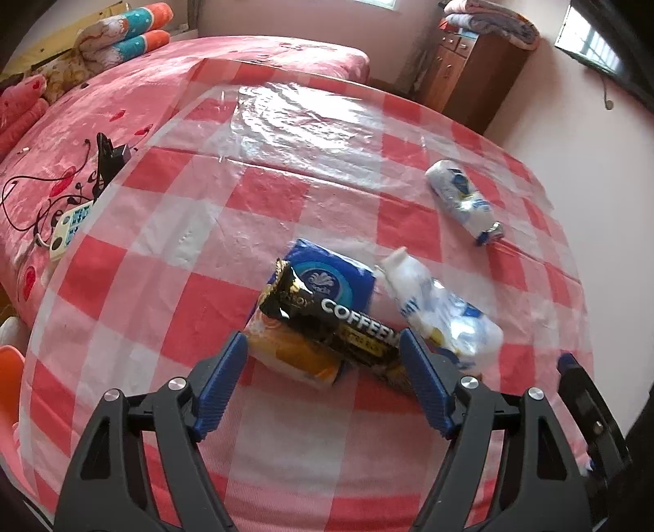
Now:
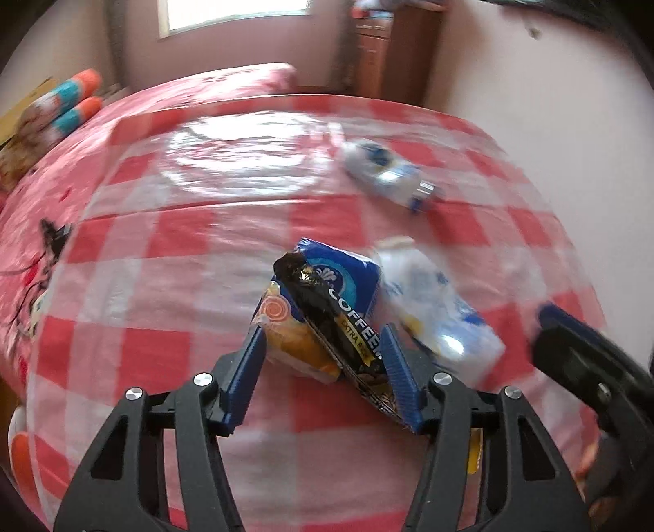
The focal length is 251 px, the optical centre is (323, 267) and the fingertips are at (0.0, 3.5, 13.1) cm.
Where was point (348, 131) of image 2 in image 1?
[429, 146]
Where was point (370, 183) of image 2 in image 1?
[449, 205]
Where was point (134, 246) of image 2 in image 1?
[214, 191]
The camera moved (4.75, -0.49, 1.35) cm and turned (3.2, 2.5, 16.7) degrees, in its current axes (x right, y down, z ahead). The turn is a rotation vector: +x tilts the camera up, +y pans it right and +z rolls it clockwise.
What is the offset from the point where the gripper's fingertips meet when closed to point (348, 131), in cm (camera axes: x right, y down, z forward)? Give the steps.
In image 1: (429, 146)
Lens distortion: too large to triangulate
Estimated depth ≈ 26.6 cm
Right of the camera ≈ 2.9 cm
Down from the camera ≈ -16.0 cm
Offset = (right, down, depth) − fingertips = (2.9, -16.0, 26.6) − (0.0, 3.5, 13.1) = (2.9, -19.5, 13.5) cm
Would the fingertips close on that exact spot? no
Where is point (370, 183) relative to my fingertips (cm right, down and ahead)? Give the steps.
In image 1: (449, 205)
Lens distortion: too large to triangulate
Estimated depth ≈ 19.9 cm
Right of the camera ≈ 4.0 cm
Down from the camera ≈ -7.0 cm
Offset = (right, down, depth) − fingertips = (4.0, -7.0, 19.9) − (0.0, 3.5, 13.1) = (4.0, -10.5, 6.8) cm
Would the fingertips close on that exact spot? no
